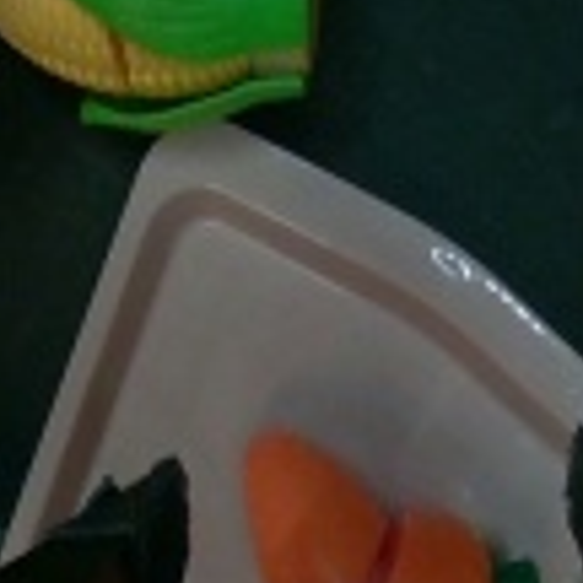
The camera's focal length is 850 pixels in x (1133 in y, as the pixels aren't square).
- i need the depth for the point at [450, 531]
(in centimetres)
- The point at [450, 531] sits about 19.2 centimetres away.
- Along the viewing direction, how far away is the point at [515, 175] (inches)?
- Roughly 8.0 inches from the viewpoint.
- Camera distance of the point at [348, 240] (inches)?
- Its depth is about 7.9 inches.
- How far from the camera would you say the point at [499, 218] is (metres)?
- The depth is 0.203 metres.
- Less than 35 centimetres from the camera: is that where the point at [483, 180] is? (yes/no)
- yes
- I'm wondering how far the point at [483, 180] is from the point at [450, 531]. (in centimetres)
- Around 6.3 centimetres.
